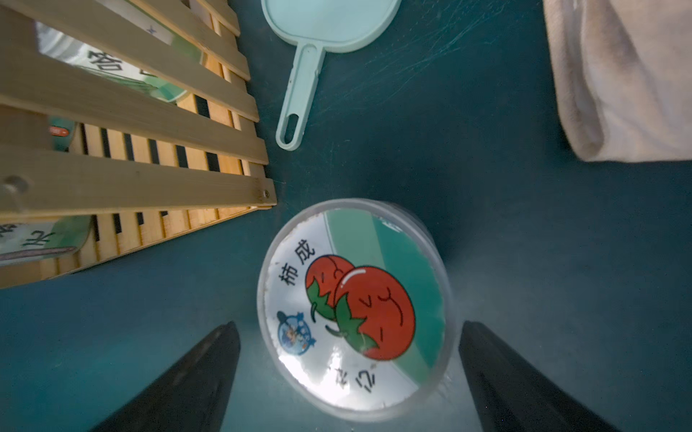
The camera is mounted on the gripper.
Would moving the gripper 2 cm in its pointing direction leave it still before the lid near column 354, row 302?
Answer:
No.
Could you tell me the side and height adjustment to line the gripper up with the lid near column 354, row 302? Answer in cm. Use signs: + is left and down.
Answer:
[-0.3, -1.0]
